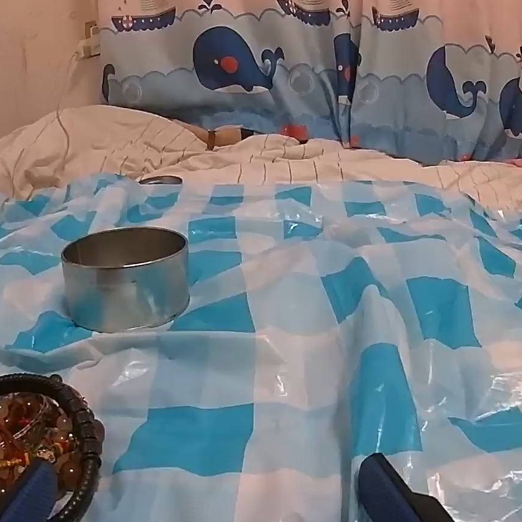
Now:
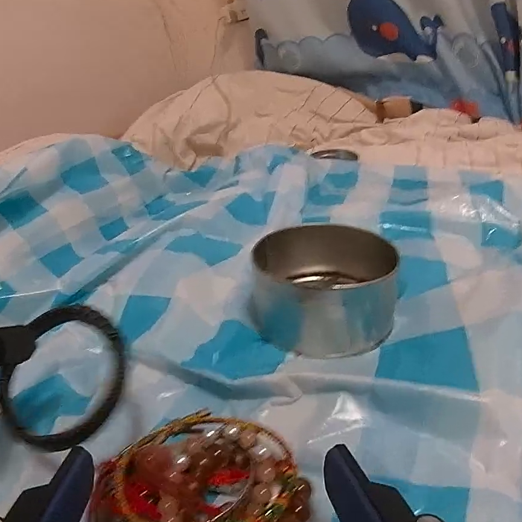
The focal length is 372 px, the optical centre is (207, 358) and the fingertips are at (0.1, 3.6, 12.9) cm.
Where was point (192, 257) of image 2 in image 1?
[19, 268]
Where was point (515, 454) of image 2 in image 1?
[297, 376]
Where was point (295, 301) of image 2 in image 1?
[94, 284]
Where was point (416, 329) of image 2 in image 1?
[206, 301]
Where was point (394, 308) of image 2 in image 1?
[188, 289]
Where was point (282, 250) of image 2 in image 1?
[90, 251]
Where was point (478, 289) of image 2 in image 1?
[263, 264]
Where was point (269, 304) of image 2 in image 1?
[76, 293]
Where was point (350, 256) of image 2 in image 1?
[148, 252]
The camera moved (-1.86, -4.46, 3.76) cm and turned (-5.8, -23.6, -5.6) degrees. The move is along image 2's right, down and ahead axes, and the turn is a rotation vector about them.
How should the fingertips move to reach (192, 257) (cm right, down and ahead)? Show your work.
Same point in image 1: (19, 268)
Lens distortion: too large to triangulate
Estimated depth: about 31.5 cm
Right of the camera: about -1.3 cm
Down from the camera: about -8.8 cm
From the fingertips = (right, down, depth) - fingertips = (-1.3, -8.8, 31.5) - (0.1, 3.6, 12.9) = (-1.4, -12.4, 18.6) cm
Between the fingers? no
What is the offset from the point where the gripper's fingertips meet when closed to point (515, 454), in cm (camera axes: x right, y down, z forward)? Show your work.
Same point in image 1: (297, 376)
Lens distortion: too large to triangulate
Estimated depth: about 12.2 cm
Right of the camera: about 14.0 cm
Down from the camera: about 4.4 cm
From the fingertips = (right, down, depth) - fingertips = (14.0, 4.4, 12.2) - (0.1, 3.6, 12.9) = (13.9, 0.8, -0.7) cm
Between the fingers? no
